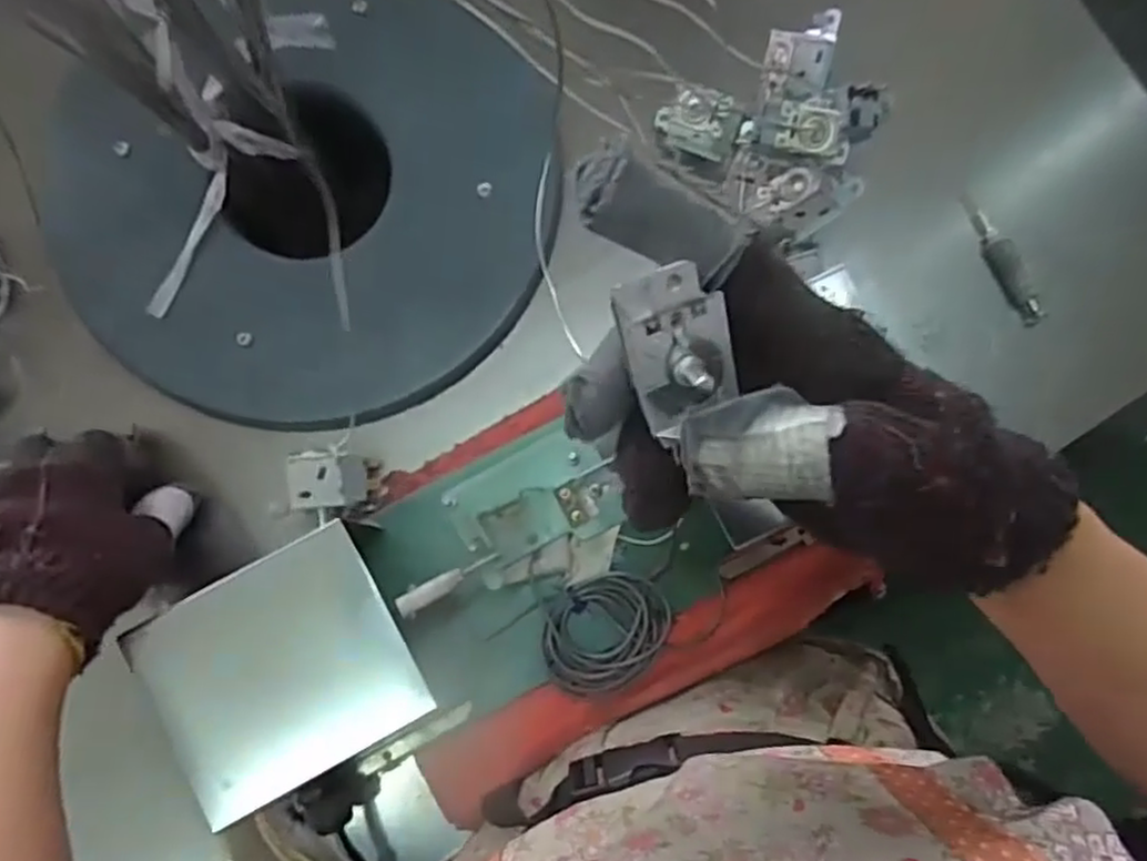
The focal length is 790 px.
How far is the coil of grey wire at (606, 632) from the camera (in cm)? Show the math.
Edge pixels: (541, 632), (669, 631)
Physical size ~ 7.7 cm
Size in pixels = sqrt((669 - 541)**2 + (632 - 631)**2) = 128 px
Distance = focal length * physical size / size in pixels = 790 * 7.7 / 128 = 47.5 cm
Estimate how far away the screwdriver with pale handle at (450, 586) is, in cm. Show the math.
Edge pixels: (397, 612), (497, 554)
Physical size ~ 6.2 cm
Size in pixels = sqrt((497 - 397)**2 + (612 - 554)**2) = 116 px
Distance = focal length * physical size / size in pixels = 790 * 6.2 / 116 = 42.2 cm
